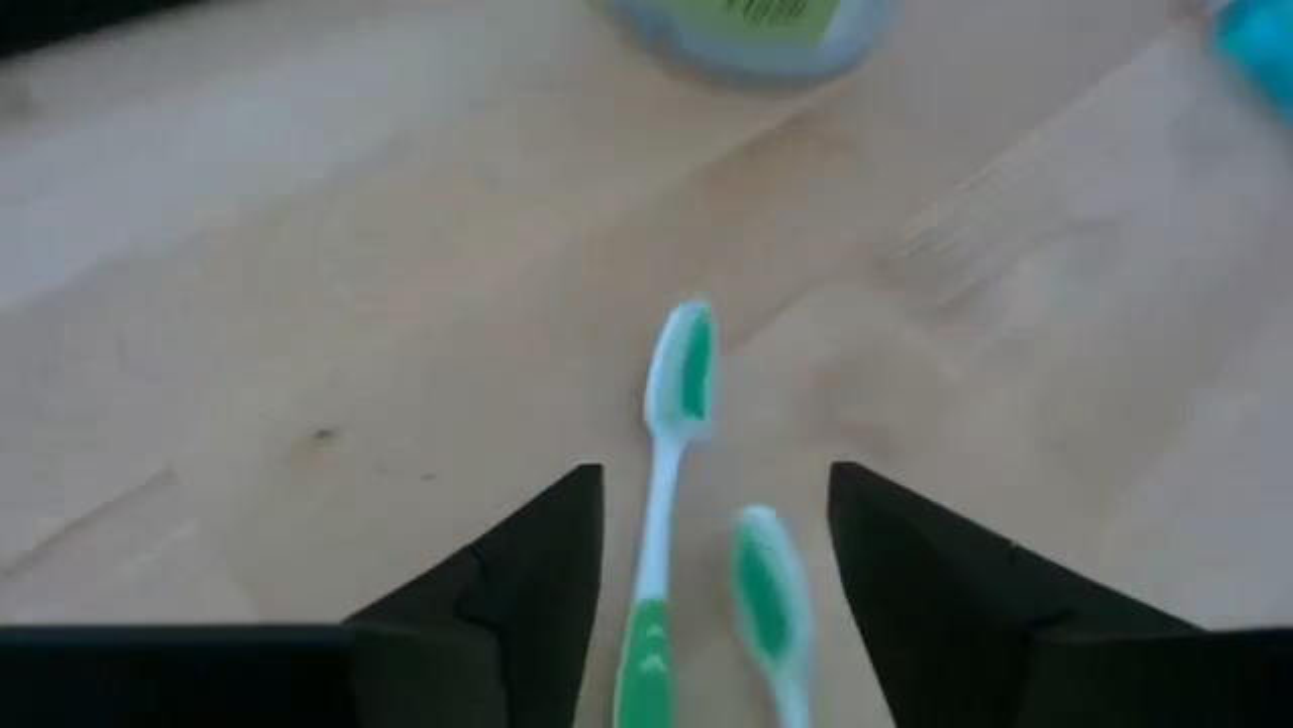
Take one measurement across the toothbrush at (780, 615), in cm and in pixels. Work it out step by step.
Actual span ≈ 1.7 cm
Edge pixels: (738, 621), (810, 612)
Span in pixels = √((810 − 738)² + (621 − 612)²) = 73 px
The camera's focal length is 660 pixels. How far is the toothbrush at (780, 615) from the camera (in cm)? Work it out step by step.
Depth = focal length × actual span / span in pixels = 660 × 1.7 / 73 = 15.4 cm
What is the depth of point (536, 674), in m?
0.068
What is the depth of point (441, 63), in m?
0.184
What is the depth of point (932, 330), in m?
0.181
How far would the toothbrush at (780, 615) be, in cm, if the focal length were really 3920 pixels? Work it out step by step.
Depth = focal length × actual span / span in pixels = 3920 × 1.7 / 73 = 91.3 cm
